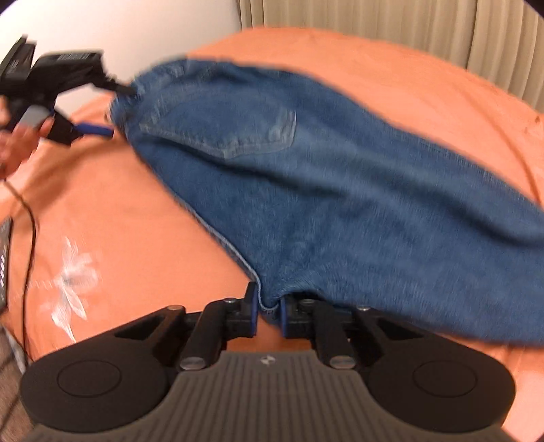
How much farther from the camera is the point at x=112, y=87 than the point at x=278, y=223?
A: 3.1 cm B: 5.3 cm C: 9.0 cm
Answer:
A
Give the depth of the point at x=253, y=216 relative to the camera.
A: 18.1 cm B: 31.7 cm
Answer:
A
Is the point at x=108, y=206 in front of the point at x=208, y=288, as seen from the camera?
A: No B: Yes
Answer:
A
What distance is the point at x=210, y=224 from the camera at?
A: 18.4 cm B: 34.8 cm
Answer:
A
